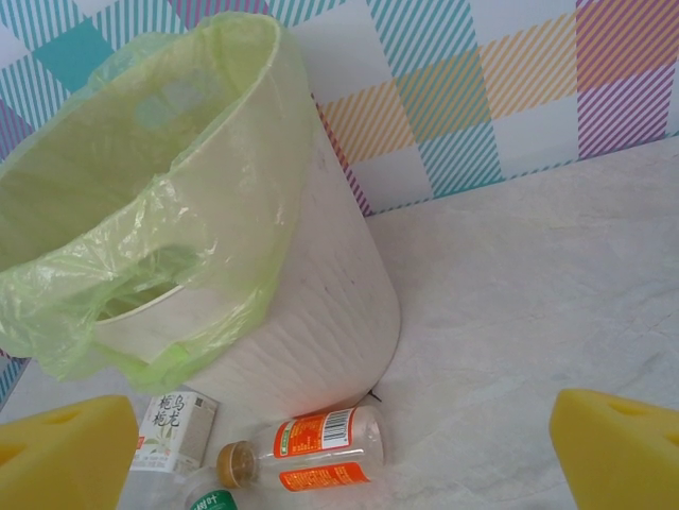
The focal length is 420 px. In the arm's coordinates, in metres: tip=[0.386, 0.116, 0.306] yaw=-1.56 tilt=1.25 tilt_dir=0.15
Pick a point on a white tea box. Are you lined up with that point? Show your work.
White tea box: at (175, 429)
Going straight down, the gripper lands: below the picture
Offset right in the picture ≈ -0.284 m
Offset up in the picture ≈ 0.124 m
Picture right, in the arm's axes = (cos(yaw), sin(yaw)) = (cos(-1.56), sin(-1.56)) = (0.011, -1.000)
Picture up, in the arm's axes = (-sin(yaw), cos(yaw)) = (1.000, 0.011)
Move = offset right · picture right + offset up · picture up = -0.284 · (0.011, -1.000) + 0.124 · (1.000, 0.011) = (0.121, 0.285) m
Target = tip + move = (0.386, 0.116) + (0.121, 0.285) = (0.507, 0.401) m
Length of the move = √(0.121² + 0.285²) = 0.310 m
Lined up (within 0.02 m)? 0.310 ≥ 0.02, so no
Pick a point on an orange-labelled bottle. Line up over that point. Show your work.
Orange-labelled bottle: at (319, 451)
Going straight down, the gripper lands: below the picture
Offset right in the picture ≈ -0.115 m
Offset up in the picture ≈ 0.078 m
Picture right, in the arm's axes = (cos(yaw), sin(yaw)) = (cos(-1.56), sin(-1.56)) = (0.011, -1.000)
Picture up, in the arm's axes = (-sin(yaw), cos(yaw)) = (1.000, 0.011)
Move = offset right · picture right + offset up · picture up = -0.115 · (0.011, -1.000) + 0.078 · (1.000, 0.011) = (0.077, 0.116) m
Target = tip + move = (0.386, 0.116) + (0.077, 0.116) = (0.463, 0.232) m
Length of the move = √(0.077² + 0.116²) = 0.139 m
Lined up before the move (within 0.02 m)? 0.139 ≥ 0.02, so no
